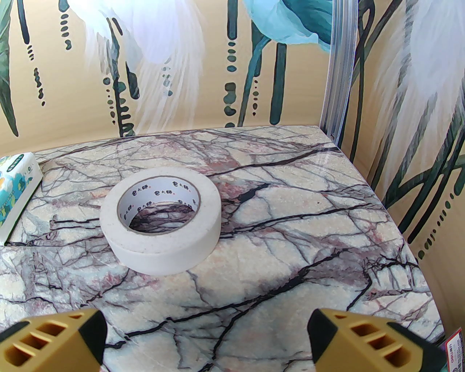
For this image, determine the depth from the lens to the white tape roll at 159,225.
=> 25.1 cm.
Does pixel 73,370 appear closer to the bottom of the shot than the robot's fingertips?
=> Yes.
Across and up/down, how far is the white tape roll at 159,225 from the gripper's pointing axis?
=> 5.5 cm to the left, then 6.6 cm down.
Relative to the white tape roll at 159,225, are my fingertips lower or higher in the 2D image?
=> Lower.
